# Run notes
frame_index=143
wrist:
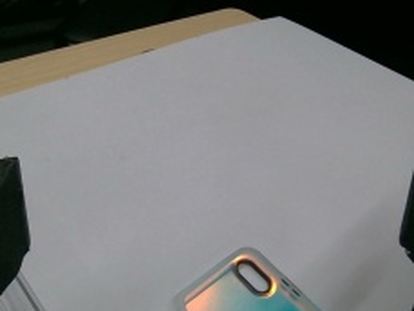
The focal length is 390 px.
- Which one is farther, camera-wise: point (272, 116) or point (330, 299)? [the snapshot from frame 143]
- The more distant is point (272, 116).
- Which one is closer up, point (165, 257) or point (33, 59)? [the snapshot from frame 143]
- Point (165, 257), I think.
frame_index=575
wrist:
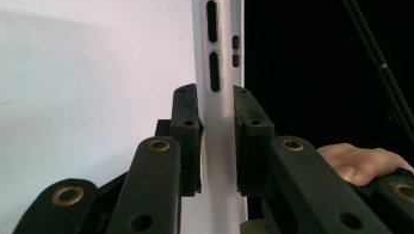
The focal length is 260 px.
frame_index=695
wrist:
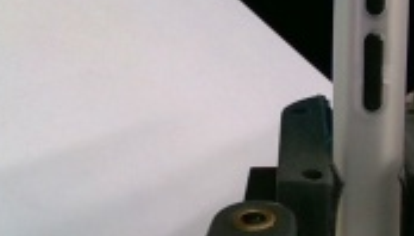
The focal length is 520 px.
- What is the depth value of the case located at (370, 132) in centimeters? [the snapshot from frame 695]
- It's about 8.1 cm away.
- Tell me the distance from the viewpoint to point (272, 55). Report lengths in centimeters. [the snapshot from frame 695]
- Somewhere near 54.7 cm.
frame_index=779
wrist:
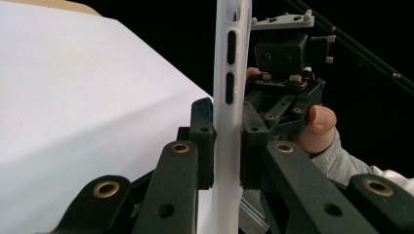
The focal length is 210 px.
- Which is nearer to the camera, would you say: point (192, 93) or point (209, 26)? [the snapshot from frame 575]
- That would be point (209, 26).
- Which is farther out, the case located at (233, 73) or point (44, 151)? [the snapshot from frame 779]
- The more distant is point (44, 151).
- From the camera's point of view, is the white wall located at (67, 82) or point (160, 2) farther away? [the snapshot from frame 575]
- I think point (160, 2).
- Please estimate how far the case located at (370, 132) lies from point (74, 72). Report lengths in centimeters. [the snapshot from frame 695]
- 30.1 cm
